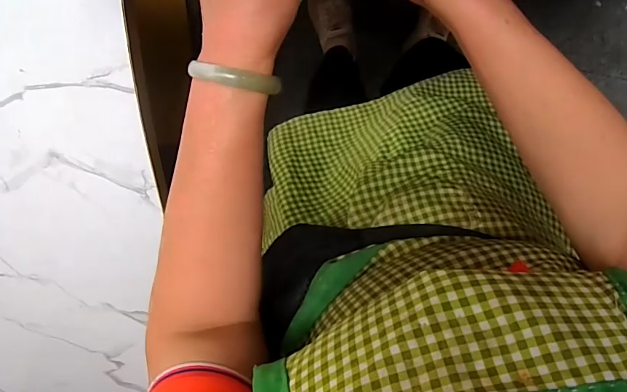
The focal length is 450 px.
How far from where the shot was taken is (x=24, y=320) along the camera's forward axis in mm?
620

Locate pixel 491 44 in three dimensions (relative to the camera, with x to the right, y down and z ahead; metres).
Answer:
(0.115, -0.103, 0.268)

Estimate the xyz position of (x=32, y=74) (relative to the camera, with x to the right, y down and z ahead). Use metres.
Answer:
(-0.297, -0.134, 0.394)

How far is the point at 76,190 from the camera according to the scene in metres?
0.487

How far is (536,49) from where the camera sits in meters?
0.261

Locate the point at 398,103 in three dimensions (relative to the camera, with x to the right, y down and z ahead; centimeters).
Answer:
(11.6, -12.9, 60.8)

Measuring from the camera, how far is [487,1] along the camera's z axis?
0.864ft

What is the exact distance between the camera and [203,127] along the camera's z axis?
11.94 inches

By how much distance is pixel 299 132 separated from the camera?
0.644 m

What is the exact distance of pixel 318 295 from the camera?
370 millimetres

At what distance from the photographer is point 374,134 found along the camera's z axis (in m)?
0.599

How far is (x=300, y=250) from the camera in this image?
401 mm
